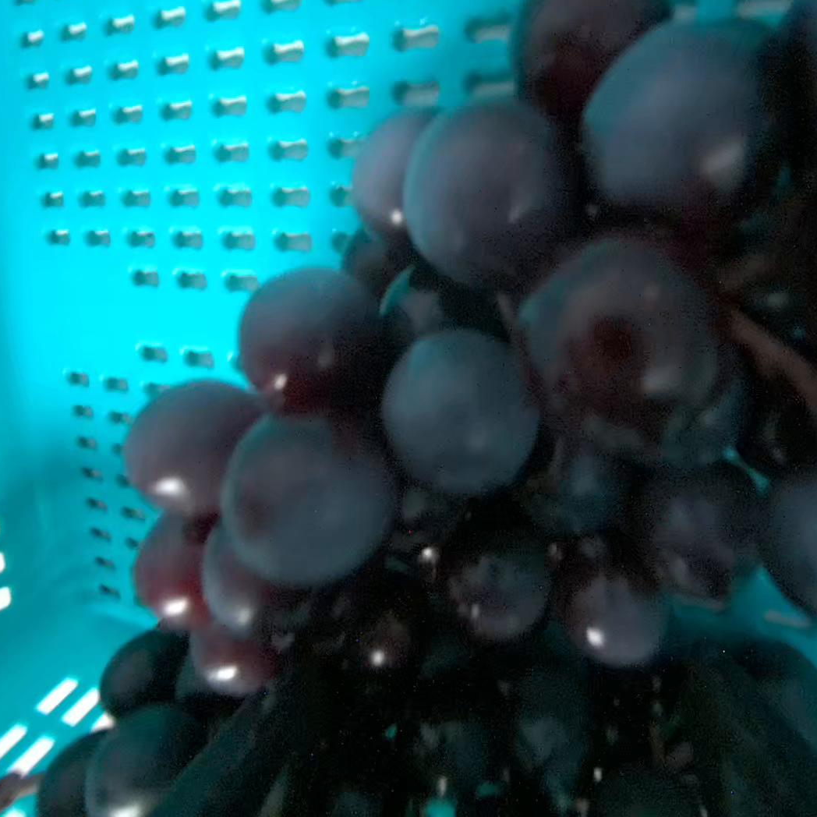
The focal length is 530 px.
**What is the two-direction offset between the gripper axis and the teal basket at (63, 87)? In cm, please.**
Left by 10.3 centimetres, up by 8.7 centimetres

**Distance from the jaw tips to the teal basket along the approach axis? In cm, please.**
Approximately 7.8 centimetres

